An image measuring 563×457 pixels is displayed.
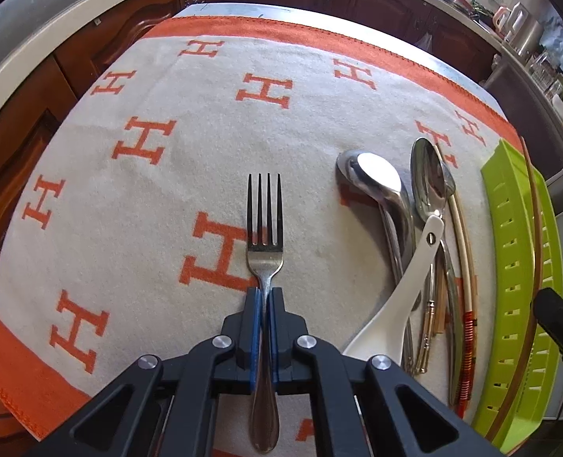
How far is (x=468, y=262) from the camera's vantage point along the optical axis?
0.150 meters

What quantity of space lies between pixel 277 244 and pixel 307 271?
0.024 metres

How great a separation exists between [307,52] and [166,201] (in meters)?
0.226

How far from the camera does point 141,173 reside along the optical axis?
146 mm

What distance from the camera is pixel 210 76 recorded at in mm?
190

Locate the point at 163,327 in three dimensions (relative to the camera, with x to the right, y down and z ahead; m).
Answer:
(-0.065, 0.056, 0.116)

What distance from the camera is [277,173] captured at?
0.158 metres

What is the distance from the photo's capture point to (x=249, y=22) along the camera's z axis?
0.246 metres

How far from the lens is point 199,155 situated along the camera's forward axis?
0.157 meters

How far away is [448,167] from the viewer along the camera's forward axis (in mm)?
186

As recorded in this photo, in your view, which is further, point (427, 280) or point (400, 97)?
point (400, 97)

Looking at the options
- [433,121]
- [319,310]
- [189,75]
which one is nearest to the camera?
[319,310]

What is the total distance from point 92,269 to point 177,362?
10.2 centimetres

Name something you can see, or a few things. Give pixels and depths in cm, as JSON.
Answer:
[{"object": "white ceramic spoon", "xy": [402, 296], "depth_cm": 12.3}, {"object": "cream cloth", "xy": [154, 225], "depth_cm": 13.5}, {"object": "table", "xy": [352, 31], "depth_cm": 27.8}]

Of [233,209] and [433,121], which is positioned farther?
[433,121]

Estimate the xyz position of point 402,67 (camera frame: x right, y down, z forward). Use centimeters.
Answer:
(17.0, -21.9, 24.7)

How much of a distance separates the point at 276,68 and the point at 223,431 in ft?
0.967

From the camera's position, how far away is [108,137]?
0.155 m
